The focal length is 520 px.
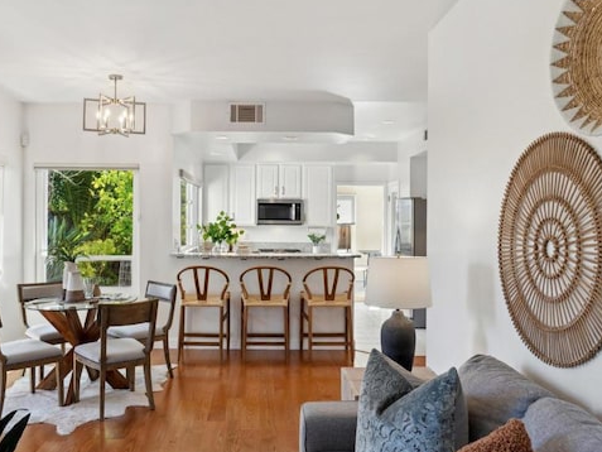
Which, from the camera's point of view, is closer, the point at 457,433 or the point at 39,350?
the point at 457,433

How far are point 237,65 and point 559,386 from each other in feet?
10.4

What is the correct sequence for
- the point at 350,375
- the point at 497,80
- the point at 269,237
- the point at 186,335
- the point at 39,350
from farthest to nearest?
the point at 269,237
the point at 186,335
the point at 39,350
the point at 350,375
the point at 497,80

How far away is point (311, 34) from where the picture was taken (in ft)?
11.2

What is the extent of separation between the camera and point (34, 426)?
3294 mm

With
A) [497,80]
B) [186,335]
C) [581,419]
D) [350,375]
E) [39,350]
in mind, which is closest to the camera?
[581,419]

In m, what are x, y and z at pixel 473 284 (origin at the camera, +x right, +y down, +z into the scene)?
(0.86, 0.29, 2.66)

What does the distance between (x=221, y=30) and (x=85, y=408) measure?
2.79 metres

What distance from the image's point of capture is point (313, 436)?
2.17 metres

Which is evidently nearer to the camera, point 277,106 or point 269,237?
point 277,106

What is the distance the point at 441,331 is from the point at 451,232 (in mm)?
608

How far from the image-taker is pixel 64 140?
541 centimetres

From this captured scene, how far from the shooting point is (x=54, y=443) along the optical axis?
120 inches

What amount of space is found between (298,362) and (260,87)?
265 cm

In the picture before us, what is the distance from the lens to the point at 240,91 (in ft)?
16.1

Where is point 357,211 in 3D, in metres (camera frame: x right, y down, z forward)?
(1.21, -0.32, 11.21)

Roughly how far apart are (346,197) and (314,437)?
8234mm

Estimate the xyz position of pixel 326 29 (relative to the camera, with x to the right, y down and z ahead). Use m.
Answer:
(0.16, -1.28, 3.34)

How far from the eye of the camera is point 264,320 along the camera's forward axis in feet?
18.2

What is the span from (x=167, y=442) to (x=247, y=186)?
5.87 meters

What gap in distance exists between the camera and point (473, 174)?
268cm

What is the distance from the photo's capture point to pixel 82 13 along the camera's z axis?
9.73 ft

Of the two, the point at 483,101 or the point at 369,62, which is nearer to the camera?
the point at 483,101
